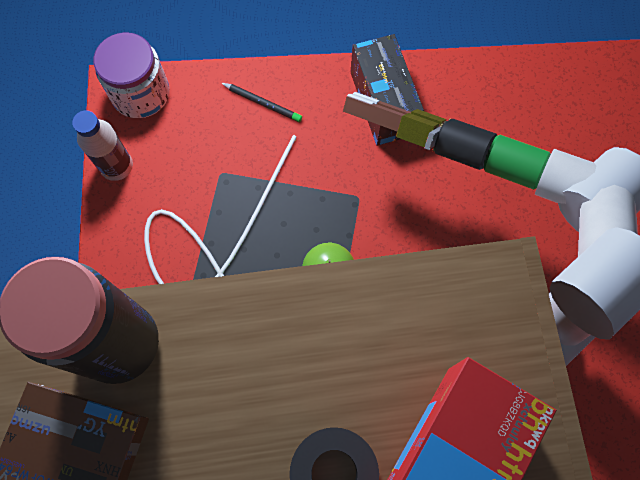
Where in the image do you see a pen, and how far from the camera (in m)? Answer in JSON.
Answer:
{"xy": [263, 102], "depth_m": 0.973}

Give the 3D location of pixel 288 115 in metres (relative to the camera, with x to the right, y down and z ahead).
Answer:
(-0.045, -0.179, 0.968)

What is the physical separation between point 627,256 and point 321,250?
1.240 ft

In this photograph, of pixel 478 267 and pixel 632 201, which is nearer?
pixel 478 267

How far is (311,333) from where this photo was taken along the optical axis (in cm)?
51.3

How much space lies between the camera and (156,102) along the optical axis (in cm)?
95.3

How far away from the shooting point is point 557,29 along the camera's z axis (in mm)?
2049

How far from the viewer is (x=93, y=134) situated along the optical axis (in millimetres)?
834

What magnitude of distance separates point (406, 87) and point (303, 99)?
16.1 cm

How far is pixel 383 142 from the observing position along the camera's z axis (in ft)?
3.15

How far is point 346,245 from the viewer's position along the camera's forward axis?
0.92 meters

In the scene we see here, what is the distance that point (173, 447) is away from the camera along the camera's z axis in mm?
489

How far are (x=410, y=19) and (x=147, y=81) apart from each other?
4.405ft

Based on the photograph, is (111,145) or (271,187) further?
(271,187)

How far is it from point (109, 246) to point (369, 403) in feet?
1.78

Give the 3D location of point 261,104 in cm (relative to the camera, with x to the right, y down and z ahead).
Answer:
(-8.5, -19.7, 97.6)

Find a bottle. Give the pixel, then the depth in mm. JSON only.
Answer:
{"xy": [102, 146], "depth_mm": 856}

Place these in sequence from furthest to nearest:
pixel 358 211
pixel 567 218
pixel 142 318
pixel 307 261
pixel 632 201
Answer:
pixel 358 211
pixel 307 261
pixel 567 218
pixel 632 201
pixel 142 318

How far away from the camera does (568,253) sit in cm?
91.6
